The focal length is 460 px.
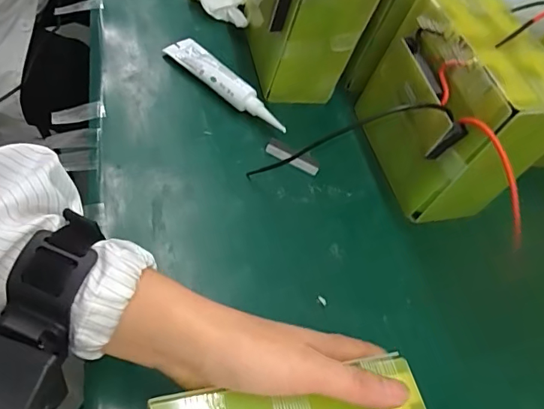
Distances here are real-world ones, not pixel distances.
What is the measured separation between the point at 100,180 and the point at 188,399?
0.201 metres

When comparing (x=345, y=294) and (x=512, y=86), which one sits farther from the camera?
(x=345, y=294)

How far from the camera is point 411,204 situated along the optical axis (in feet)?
1.418

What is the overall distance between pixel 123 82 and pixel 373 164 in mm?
259

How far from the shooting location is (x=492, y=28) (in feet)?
1.195

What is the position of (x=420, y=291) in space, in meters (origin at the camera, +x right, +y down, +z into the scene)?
(0.118, 0.068, 0.394)

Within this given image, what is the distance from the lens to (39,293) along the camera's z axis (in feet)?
0.742

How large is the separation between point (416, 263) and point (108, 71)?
342 mm

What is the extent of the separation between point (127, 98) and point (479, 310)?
35.5 centimetres

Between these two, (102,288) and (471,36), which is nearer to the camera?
(102,288)

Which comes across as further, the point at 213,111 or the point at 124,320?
the point at 213,111

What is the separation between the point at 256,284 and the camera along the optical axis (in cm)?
36.2

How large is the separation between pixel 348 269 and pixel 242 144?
147 mm

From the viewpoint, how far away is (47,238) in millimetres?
236

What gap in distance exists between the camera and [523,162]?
0.378 m

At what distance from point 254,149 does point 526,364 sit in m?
0.271

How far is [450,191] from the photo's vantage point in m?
0.397

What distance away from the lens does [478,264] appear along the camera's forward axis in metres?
0.417

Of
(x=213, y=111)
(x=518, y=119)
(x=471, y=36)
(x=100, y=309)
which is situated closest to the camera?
(x=100, y=309)

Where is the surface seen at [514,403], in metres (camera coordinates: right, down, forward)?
(0.170, 0.139, 0.359)

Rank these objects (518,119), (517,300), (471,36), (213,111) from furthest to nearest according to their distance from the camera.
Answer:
(213,111)
(517,300)
(471,36)
(518,119)

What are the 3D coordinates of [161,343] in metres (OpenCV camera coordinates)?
(-0.057, 0.070, 0.238)

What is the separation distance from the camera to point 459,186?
1.287 feet
